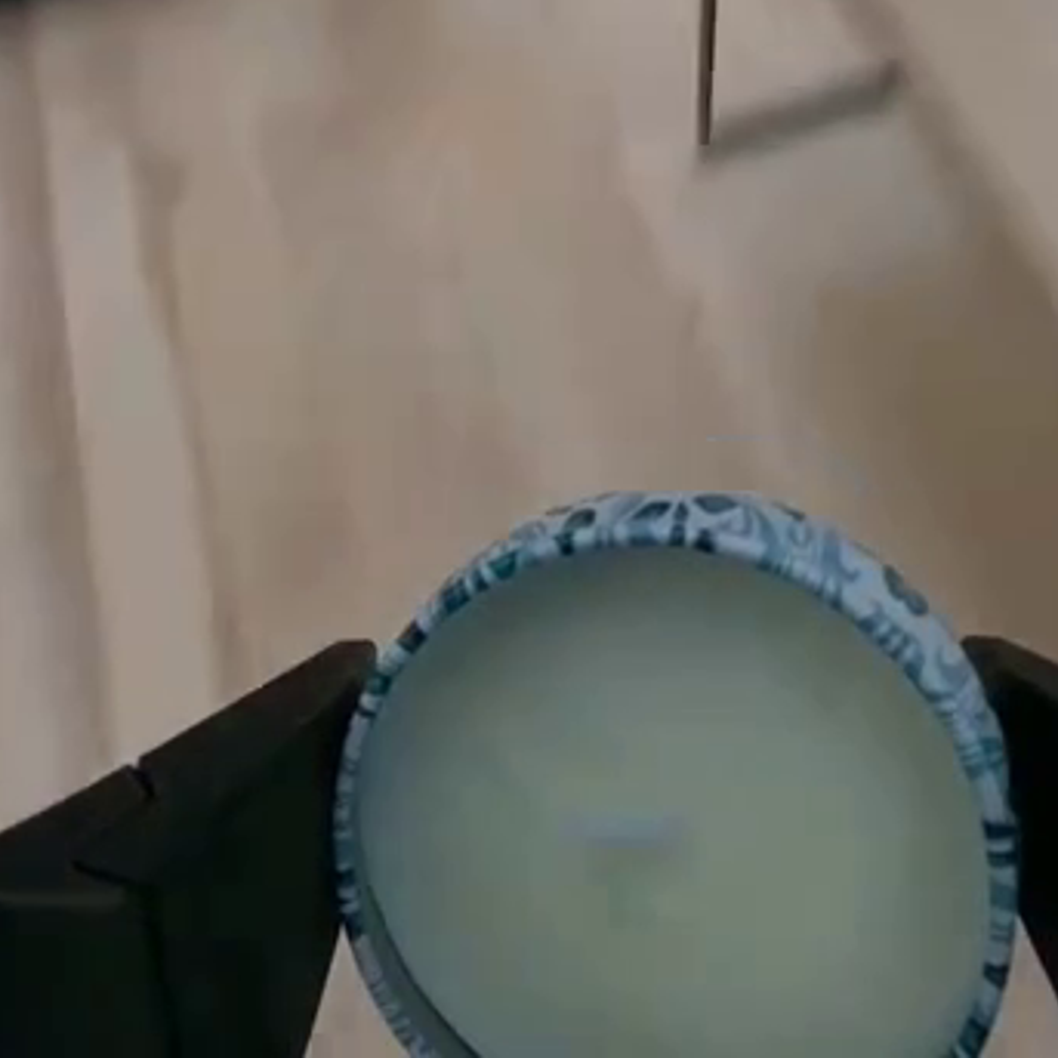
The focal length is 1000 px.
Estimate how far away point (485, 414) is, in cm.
36.7
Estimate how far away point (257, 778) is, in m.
0.07
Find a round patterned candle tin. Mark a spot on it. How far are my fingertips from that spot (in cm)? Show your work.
Where the fingertips would meet: pixel (662, 681), depth ≈ 10.9 cm
Round patterned candle tin: pixel (667, 781), depth ≈ 8.8 cm
Ahead = object depth − fingertip depth = 8.8 − 10.9 = -2.1 cm
Right of the fingertips ≈ -0.2 cm
Down from the fingertips ≈ 0.5 cm
Distance = √(ahead² + right² + down²) = √((-2.1)² + (-0.2)² + 0.5²) = 2.2 cm
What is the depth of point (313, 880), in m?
0.09
